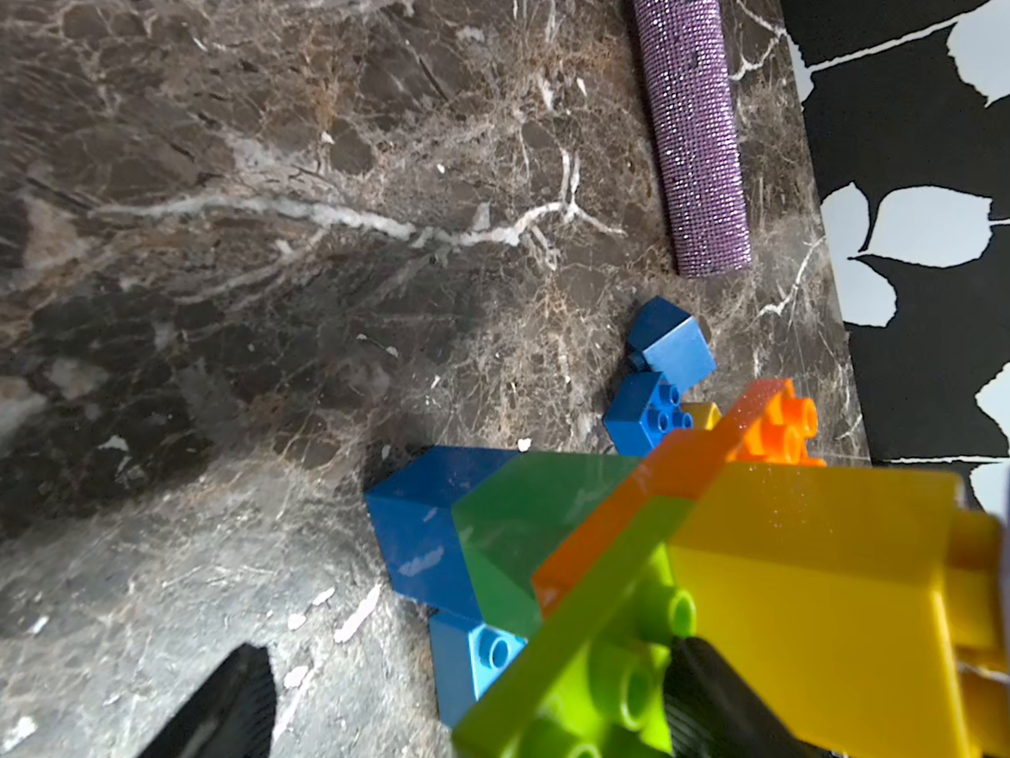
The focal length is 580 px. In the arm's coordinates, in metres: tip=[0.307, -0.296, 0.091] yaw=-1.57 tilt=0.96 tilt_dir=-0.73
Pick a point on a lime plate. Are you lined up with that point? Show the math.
Lime plate: at (577, 737)
Where the gripper would land if lowered straight down: (460, 663)
Gap right in the image: about -0.004 m
Gap up in the image: about -0.002 m
Image right, in the arm's axes = (cos(yaw), sin(yaw)) = (cos(-1.57), sin(-1.57)) = (0.001, -1.000)
Image up, in the arm's axes = (-sin(yaw), cos(yaw)) = (1.000, 0.001)
Move = gap right * image right + gap up * image up = -0.004 * (0.001, -1.000) + (-0.002) * (1.000, 0.001) = (-0.002, 0.004) m
Target = tip + move = (0.307, -0.296) + (-0.002, 0.004) = (0.305, -0.292) m
Length of the move = sqrt((-0.002)^2 + 0.004^2) = 0.004 m
Lined up (within 0.02 m)? 0.004 < 0.02, so yes
